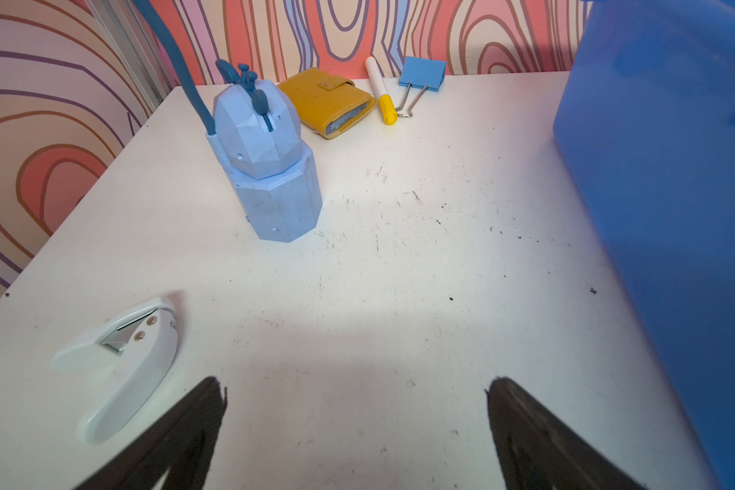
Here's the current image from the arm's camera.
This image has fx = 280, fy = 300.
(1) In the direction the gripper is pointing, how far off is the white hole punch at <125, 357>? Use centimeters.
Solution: Looks like 4.4 centimeters.
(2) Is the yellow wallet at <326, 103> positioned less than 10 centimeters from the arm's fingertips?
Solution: no
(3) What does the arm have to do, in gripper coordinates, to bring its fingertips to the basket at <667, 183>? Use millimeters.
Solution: Move 161 millimeters right, 45 millimeters up and 77 millimeters forward.
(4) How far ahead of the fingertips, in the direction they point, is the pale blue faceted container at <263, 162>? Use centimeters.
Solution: 10.3 centimeters along the approach axis.
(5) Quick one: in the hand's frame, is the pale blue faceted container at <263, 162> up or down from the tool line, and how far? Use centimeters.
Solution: It's 4.9 centimeters up in the gripper's frame.
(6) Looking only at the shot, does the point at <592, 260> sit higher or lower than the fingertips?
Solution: The point at <592, 260> is higher in the shot.
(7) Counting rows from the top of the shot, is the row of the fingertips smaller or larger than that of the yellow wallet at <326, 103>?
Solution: The row number is larger for the fingertips.
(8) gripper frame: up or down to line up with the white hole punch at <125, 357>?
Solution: Move down.
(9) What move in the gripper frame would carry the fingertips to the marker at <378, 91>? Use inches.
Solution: Measured from the fingertips in the gripper's frame, the marker at <378, 91> lies 1.1 inches right, 3.1 inches up and 11.8 inches forward.
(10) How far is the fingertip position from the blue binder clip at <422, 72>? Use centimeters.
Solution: 35.1 centimeters in a straight line.
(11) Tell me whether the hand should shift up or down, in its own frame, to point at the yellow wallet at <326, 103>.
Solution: Shift up.
